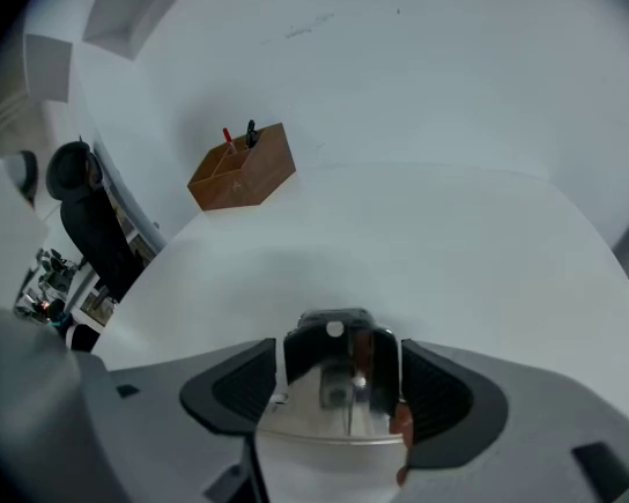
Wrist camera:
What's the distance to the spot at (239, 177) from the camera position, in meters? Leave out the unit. 0.291
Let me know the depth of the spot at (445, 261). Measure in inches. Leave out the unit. 6.4
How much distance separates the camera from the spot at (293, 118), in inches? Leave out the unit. 12.8
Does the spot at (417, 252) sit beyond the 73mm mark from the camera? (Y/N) Y.
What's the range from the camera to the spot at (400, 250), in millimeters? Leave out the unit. 189
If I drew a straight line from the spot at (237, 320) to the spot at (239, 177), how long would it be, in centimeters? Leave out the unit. 23.8
